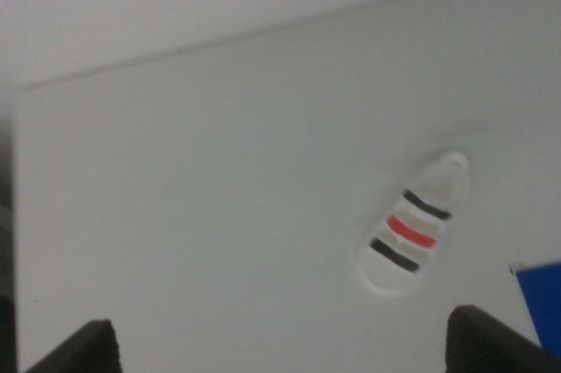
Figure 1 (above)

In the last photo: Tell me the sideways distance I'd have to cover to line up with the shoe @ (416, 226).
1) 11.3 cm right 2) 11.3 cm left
1)
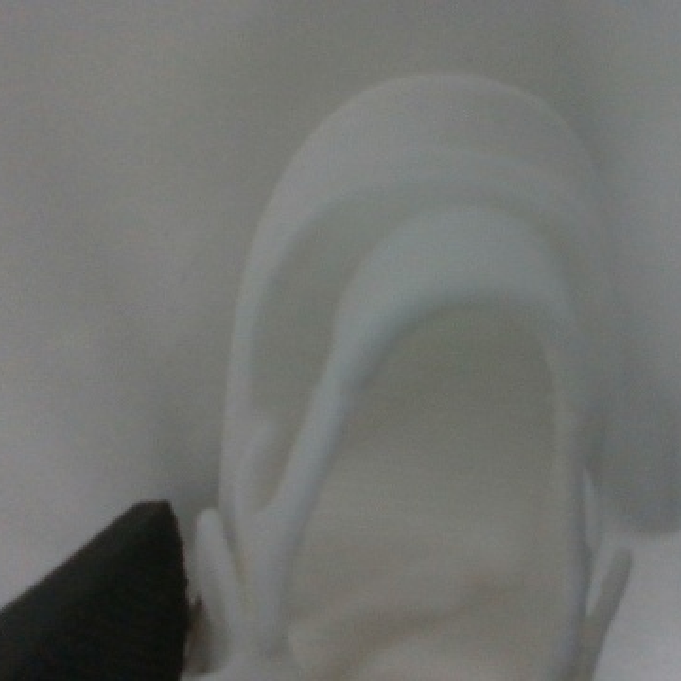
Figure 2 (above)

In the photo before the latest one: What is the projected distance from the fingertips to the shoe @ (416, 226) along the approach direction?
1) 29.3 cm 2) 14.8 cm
1)
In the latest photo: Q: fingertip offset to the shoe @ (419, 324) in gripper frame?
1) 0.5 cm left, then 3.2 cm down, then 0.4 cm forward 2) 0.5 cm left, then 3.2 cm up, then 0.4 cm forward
2)
